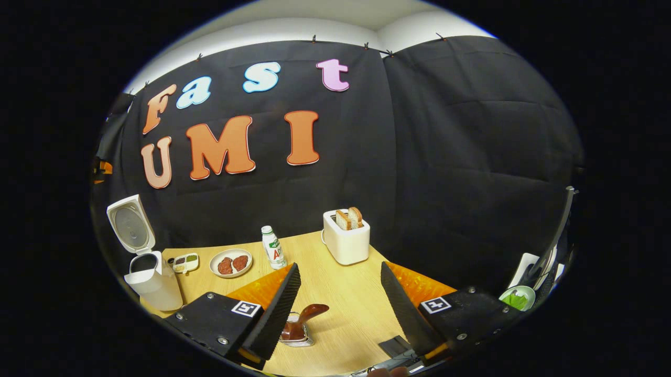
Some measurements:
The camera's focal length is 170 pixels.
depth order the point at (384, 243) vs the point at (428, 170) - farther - the point at (384, 243)
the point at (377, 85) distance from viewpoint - 81.6 cm
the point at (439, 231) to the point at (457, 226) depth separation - 9.7 cm
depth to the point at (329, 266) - 53.5 cm
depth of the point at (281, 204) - 82.7 cm
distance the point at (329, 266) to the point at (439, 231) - 57.9 cm
